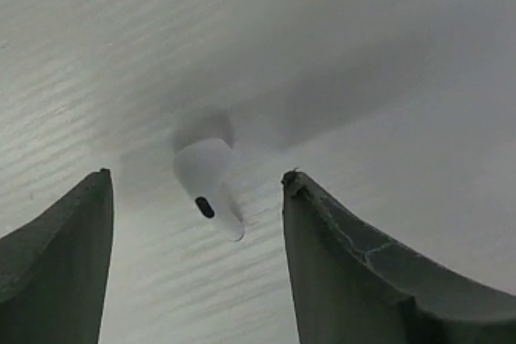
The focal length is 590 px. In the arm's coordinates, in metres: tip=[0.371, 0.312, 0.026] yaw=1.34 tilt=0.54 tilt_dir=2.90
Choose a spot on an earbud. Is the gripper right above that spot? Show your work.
Earbud: pixel (202, 163)
Spot straight below the gripper: (197, 160)
Gap right in the image: about 0.001 m
Gap up in the image: about -0.002 m
Image right, in the arm's axes = (cos(yaw), sin(yaw)) = (cos(1.34), sin(1.34)) = (0.229, 0.973)
Image up, in the arm's axes = (-sin(yaw), cos(yaw)) = (-0.973, 0.229)
Move = gap right * image right + gap up * image up = 0.001 * (0.229, 0.973) + (-0.002) * (-0.973, 0.229) = (0.002, 0.001) m
New position = tip + move = (0.371, 0.312) + (0.002, 0.001) = (0.373, 0.313) m
Length of the move = sqrt(0.002^2 + 0.001^2) = 0.002 m
Lined up (within 0.02 m)? 0.002 < 0.02, so yes
